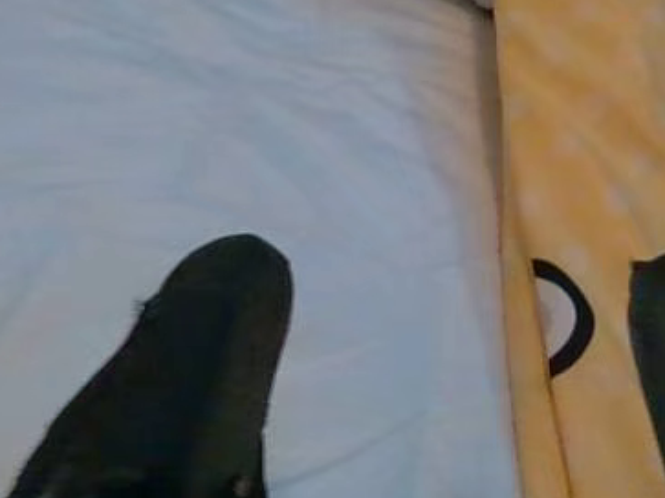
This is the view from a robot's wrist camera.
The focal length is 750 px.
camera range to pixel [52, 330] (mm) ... 223
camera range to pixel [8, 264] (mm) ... 235
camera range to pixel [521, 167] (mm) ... 268
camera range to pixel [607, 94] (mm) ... 282
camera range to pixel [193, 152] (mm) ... 281
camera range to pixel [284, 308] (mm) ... 101
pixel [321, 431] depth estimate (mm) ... 218
